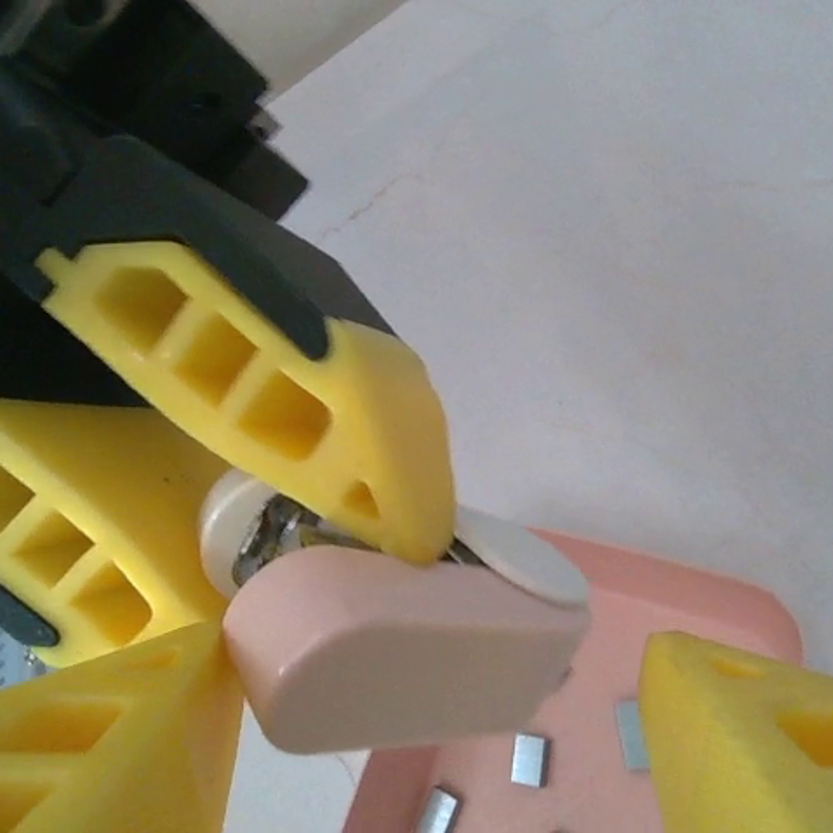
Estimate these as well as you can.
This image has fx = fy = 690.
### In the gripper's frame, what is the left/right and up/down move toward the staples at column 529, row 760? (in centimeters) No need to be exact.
3 to the right, 16 down

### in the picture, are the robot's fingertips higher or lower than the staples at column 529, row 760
higher

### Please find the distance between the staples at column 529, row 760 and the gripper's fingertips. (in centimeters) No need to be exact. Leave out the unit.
19

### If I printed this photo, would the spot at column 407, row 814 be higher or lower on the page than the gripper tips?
lower

